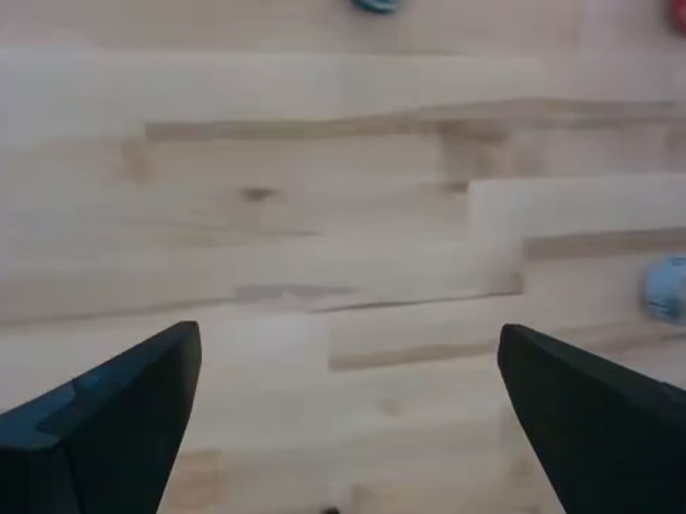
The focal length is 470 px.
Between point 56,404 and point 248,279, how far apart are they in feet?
0.81

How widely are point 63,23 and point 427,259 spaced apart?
0.28 meters

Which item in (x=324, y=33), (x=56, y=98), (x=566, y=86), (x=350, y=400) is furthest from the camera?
(x=566, y=86)

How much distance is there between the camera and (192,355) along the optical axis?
9.9cm

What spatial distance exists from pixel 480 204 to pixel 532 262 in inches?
2.51

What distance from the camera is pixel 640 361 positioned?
40.2 cm

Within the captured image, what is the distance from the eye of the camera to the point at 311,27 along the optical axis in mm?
307

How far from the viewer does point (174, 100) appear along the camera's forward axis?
28.9 centimetres

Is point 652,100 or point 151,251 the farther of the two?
point 652,100

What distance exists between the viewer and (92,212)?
0.28m

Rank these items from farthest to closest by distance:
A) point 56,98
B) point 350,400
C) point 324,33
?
point 350,400
point 324,33
point 56,98

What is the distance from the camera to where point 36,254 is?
0.900ft

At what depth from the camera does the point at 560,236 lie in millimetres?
372

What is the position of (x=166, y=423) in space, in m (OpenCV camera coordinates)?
(-0.033, 0.031, 0.084)

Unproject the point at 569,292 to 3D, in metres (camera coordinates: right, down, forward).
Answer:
(0.178, 0.028, 0.378)

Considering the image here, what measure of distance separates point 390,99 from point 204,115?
12.7 cm

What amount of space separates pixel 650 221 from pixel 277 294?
1.015 ft

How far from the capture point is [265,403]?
1.045ft

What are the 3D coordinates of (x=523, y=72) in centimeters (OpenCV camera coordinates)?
(13.2, -13.6, 35.1)

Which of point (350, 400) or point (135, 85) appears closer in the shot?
point (135, 85)

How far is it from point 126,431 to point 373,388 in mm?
285

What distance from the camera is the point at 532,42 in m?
0.35

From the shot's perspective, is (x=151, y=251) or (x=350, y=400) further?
(x=350, y=400)
